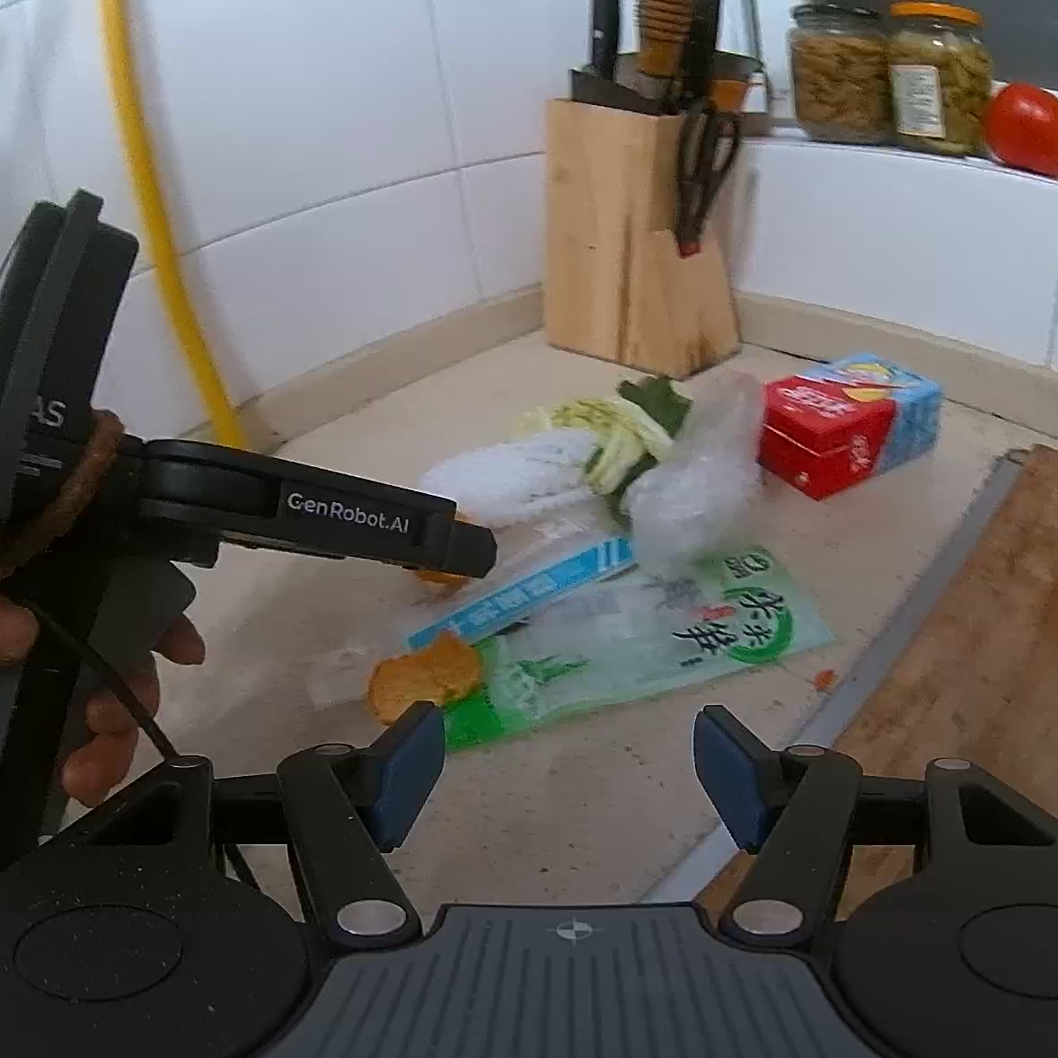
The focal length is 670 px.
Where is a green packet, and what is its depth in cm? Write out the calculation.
Location: (637, 636)
Endpoints: (484, 676), (801, 588)
Size in pixels = sqrt((801 - 484)**2 + (676 - 588)**2) = 329 px
Physical size ~ 13.8 cm
Depth = focal length * physical size / size in pixels = 670 * 13.8 / 329 = 28.1 cm
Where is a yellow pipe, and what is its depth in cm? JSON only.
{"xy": [168, 270], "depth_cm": 37.0}
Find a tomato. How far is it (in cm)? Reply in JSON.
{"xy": [1031, 128], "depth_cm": 28.2}
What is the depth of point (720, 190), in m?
0.419
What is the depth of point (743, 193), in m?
0.460
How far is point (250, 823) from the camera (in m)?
0.080
